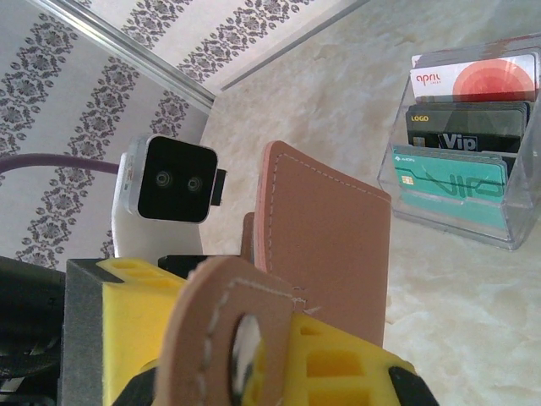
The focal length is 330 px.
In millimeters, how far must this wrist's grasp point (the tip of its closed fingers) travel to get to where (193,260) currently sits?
91

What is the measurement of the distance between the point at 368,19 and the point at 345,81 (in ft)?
0.33

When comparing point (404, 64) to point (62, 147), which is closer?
point (404, 64)

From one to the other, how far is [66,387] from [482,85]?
284 mm

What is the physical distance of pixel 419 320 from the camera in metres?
0.27

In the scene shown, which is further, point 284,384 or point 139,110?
point 139,110

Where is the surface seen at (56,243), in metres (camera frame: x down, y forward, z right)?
(0.070, 0.635, -0.414)

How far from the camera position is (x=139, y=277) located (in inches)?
4.19

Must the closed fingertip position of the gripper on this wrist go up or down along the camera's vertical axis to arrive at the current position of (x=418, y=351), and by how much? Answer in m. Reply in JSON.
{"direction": "down", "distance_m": 0.078}

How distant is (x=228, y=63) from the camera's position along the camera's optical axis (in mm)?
728

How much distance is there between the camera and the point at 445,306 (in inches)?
10.03

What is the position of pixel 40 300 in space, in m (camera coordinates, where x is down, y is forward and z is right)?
(0.053, 0.185, -0.130)

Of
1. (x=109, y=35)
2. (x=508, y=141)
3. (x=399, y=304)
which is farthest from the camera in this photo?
(x=109, y=35)

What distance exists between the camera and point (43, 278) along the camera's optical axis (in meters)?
0.19

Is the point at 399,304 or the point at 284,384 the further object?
the point at 399,304

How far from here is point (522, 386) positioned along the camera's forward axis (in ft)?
0.67

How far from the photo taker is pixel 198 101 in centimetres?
83.8

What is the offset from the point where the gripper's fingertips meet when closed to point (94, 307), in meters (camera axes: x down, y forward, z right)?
(-0.006, 0.002, -0.052)

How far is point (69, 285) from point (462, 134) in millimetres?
261

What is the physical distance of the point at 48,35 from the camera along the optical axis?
2.140ft

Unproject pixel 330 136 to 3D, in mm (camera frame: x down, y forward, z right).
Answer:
(-91, 433, 78)

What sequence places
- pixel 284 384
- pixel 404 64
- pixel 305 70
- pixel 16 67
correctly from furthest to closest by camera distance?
pixel 16 67, pixel 305 70, pixel 404 64, pixel 284 384

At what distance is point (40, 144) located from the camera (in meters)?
0.63

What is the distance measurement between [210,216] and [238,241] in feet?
0.40

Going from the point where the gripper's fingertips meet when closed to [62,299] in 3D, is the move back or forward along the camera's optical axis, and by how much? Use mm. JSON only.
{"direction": "forward", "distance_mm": 101}

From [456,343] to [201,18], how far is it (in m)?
0.66

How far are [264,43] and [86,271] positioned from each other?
646 millimetres
